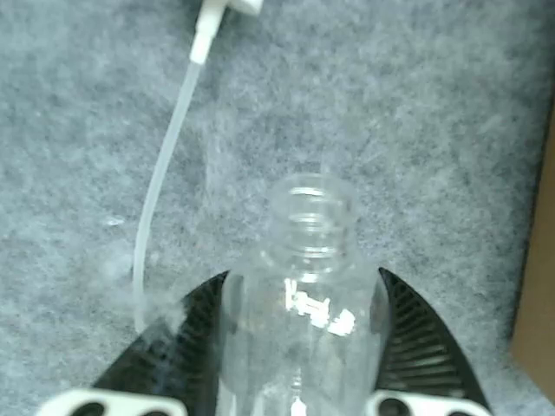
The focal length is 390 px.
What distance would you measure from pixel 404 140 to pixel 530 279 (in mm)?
64

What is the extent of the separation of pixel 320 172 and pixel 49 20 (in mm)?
90

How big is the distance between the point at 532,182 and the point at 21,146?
0.163 m

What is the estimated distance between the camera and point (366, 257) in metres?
0.135

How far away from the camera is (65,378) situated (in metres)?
0.148

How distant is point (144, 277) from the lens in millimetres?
136

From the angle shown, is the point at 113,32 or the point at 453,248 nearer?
the point at 113,32

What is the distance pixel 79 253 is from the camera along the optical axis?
0.132 m

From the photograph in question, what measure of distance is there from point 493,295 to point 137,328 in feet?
0.424

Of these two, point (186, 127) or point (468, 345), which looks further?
point (468, 345)

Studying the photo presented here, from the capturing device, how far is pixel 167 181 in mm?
126

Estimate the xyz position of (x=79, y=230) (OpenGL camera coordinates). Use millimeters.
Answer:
(-69, -7, -130)

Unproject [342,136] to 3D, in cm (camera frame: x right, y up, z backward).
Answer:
(1.7, 2.3, -12.2)

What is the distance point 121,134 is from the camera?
0.121m

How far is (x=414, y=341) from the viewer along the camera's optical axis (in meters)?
0.093

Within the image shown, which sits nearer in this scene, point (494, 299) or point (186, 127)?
point (186, 127)

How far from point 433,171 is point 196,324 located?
0.282 ft

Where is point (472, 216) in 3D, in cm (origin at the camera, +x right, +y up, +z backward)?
(6.2, -0.3, -13.2)

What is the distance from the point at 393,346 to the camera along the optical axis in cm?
9.2

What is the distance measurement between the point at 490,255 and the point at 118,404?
0.401ft

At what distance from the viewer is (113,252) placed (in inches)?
5.22
